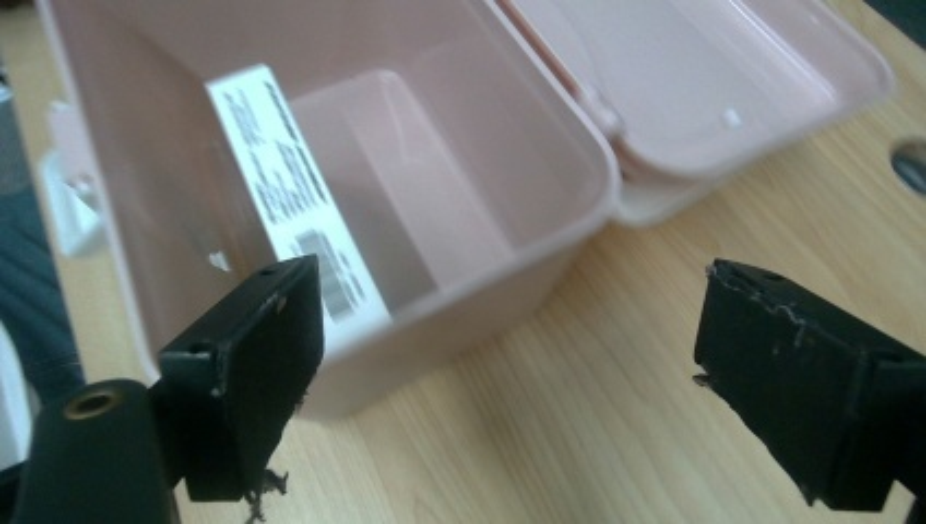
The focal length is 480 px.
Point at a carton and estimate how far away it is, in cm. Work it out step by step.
Pixel: (295, 186)
Endpoints: (261, 219), (326, 188)
Size in the image = sqrt((326 - 261)^2 + (219 - 188)^2) = 72 px
True size: about 2.8 cm
Depth = focal length * true size / size in the image = 480 * 2.8 / 72 = 18.7 cm
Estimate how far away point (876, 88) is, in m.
0.341
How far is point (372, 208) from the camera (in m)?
0.292
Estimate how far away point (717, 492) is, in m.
0.239
